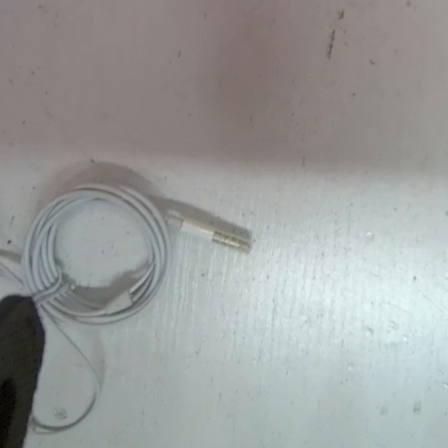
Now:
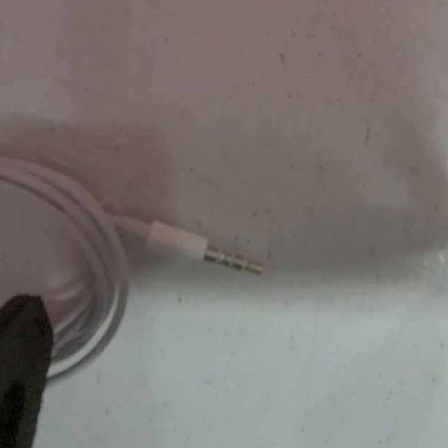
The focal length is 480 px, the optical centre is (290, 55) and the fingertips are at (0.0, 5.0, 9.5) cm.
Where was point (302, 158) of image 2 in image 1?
[267, 176]
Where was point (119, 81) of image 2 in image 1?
[165, 139]
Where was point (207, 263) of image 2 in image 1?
[216, 247]
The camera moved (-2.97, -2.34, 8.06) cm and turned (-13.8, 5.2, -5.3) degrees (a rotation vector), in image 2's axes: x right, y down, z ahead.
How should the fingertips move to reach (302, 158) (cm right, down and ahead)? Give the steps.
Same point in image 1: (267, 176)
Lens distortion: small
Corrected for the turn = (267, 176) rotated by (13.8, -5.2, 5.3) degrees = (219, 54)
Shift in y = 54 - 158 = -104 px
Pixels from centre = 54 - 55 = -1 px
Depth = (focal length · move down - pixels from centre · move ahead) / shift = (480 · (-2.34) - (-1) · 8.06) / (-104) = (-1123.2 - (-8.06)) / (-104) = -1115.14 / (-104) = 10.7 cm
Right of the camera ≈ 0.3 cm
Down from the camera ≈ 2.1 cm
From the fingertips = (right, down, depth) - fingertips = (0.3, 2.1, 10.7) - (0.0, 5.0, 9.5) = (0.3, -2.9, 1.2) cm
Between the fingers? no
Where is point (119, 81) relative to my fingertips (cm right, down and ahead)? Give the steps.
Same point in image 1: (165, 139)
Lens distortion: small, but non-square pixels can throw off triangulation
Depth by eye ≈ 9.6 cm
Right of the camera = (x - centre x) · depth / focal length = (119 - 290) · 9.6 / 480 = -3.4 cm
Down from the camera = (y - centre y) · depth / focal length = (81 - 55) · 9.6 / 480 = 0.5 cm
From the fingertips = (right, down, depth) - fingertips = (-3.4, 0.5, 9.6) - (0.0, 5.0, 9.5) = (-3.4, -4.5, 0.1) cm
Between the fingers? no
